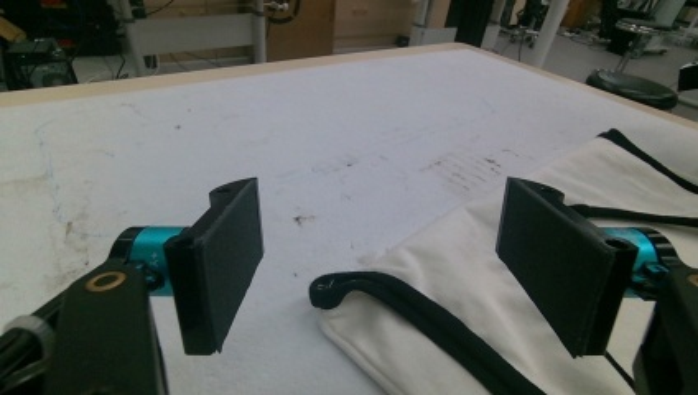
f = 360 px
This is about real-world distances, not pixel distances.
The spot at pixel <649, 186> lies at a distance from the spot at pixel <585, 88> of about 285 millimetres.
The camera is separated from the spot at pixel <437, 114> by 381 millimetres.
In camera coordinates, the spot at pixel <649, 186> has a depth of 302 millimetres.
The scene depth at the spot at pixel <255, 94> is 373 millimetres.
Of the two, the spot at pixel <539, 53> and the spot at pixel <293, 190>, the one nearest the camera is the spot at pixel <293, 190>.
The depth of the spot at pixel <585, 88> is 524 millimetres.
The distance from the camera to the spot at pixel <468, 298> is 188 millimetres.
